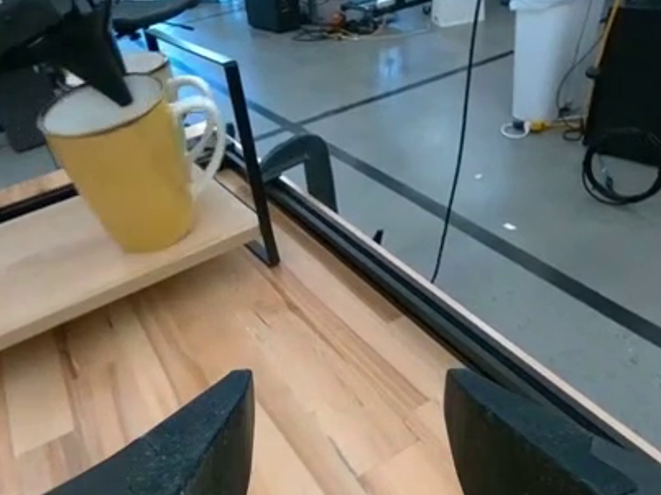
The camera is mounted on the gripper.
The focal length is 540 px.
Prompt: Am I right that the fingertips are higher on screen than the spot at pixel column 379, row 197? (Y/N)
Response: N.

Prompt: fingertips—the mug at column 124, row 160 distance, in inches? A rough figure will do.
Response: Approximately 13 in.

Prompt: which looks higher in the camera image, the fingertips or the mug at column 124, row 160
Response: The mug at column 124, row 160.

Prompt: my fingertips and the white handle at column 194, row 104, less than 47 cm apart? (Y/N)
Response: Y.

